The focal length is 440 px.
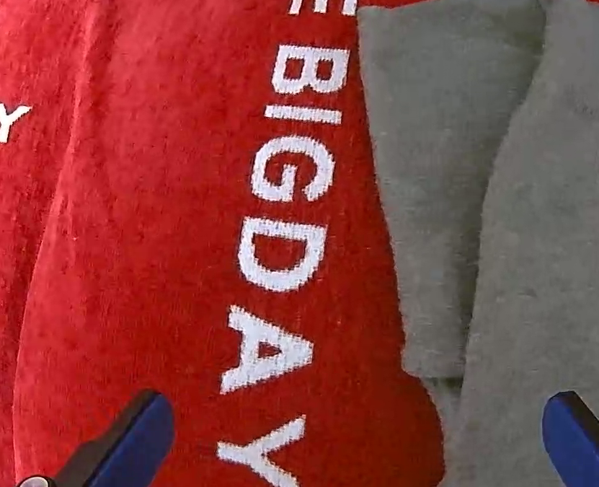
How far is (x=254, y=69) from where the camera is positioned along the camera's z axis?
0.194 metres

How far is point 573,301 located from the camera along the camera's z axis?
0.137 metres

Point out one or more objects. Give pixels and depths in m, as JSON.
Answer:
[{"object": "red cover", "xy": [137, 278], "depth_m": 0.181}, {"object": "narrower strip", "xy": [432, 177], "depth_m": 0.159}]

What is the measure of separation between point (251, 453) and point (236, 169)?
0.371 ft

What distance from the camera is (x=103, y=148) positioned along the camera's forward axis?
0.669 ft

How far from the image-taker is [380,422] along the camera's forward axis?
15.1cm

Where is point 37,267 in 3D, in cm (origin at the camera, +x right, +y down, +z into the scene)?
(-14.1, 1.1, 20.8)

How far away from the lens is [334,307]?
162 mm

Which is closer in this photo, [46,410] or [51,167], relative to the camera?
[46,410]

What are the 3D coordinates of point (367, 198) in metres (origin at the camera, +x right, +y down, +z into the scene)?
(0.026, -0.018, 0.171)

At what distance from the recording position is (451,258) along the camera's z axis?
15.1 centimetres

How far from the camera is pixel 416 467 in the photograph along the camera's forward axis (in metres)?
0.145

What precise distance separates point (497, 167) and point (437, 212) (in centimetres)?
2.9

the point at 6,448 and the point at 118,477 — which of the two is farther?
the point at 6,448

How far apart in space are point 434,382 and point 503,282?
4.3cm

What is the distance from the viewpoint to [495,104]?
0.163 m

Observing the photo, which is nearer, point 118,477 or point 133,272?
point 118,477

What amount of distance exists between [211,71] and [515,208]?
14.8cm
